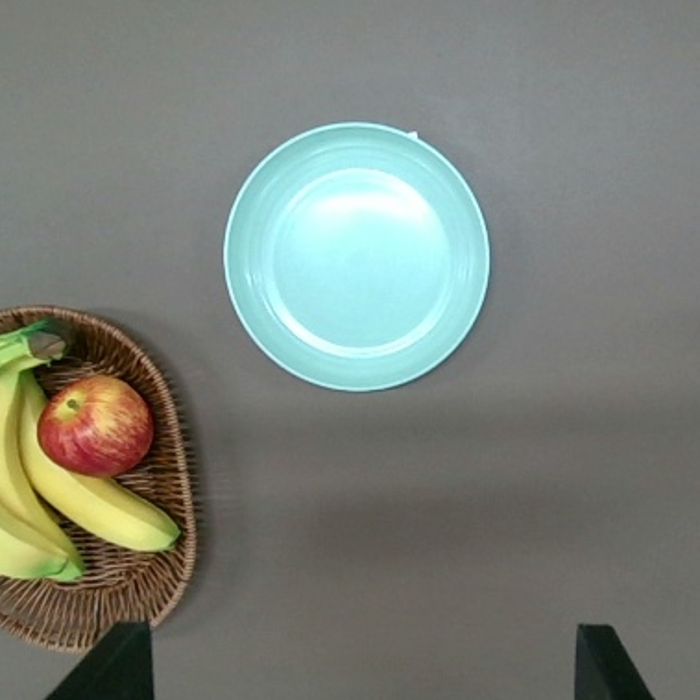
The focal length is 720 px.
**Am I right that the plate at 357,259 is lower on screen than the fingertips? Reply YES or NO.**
NO

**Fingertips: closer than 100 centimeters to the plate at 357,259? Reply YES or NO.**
YES

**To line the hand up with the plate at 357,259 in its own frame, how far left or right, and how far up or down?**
left: 3.2 centimeters, then up: 11.1 centimeters

